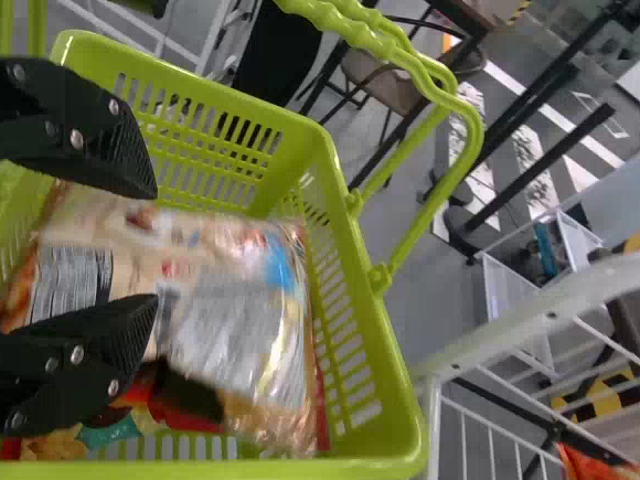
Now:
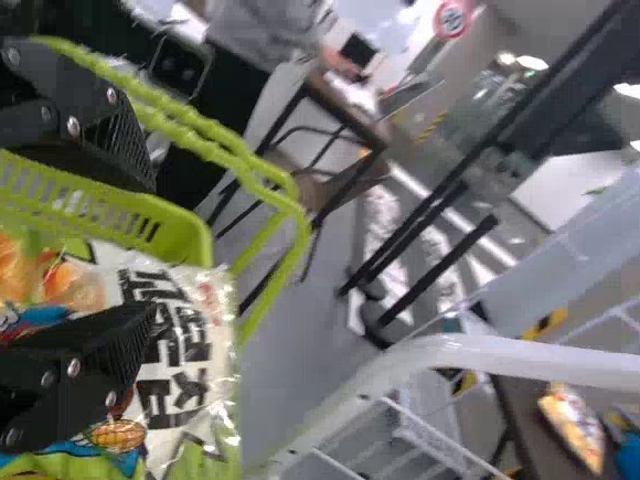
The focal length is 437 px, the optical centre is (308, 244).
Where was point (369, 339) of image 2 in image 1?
[453, 246]
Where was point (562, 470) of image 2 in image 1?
out of view
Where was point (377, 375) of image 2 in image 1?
[572, 295]
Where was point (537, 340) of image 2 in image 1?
out of view
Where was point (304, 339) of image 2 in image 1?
[388, 246]
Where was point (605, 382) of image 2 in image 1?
out of view
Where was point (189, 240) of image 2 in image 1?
[310, 149]
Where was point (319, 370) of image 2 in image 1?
[405, 276]
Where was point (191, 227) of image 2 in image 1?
[313, 135]
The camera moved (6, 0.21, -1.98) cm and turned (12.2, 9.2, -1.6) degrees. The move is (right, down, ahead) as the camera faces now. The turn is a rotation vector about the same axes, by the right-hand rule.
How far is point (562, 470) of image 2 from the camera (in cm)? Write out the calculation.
Same point in image 1: out of view, so can't triangulate
Estimated depth ≈ 94.4 cm
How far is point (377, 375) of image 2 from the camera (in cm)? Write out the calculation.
Same point in image 1: (572, 295)
Lens distortion: small
With the camera's turn undone = (572, 295) rotated by (-12.2, -9.2, 1.6) degrees = (491, 392)
Parallax in x = 491 − 377 = 114 px
Pixels from centre = 491 − 308 = 183 px
Depth = (focal length × move right − pixels from centre × move ahead) / parallax = (437 × 6 − 183 × (-1.98)) / 114 = (2622 − (-362.34)) / 114 = 2984.34 / 114 = 26.2 cm
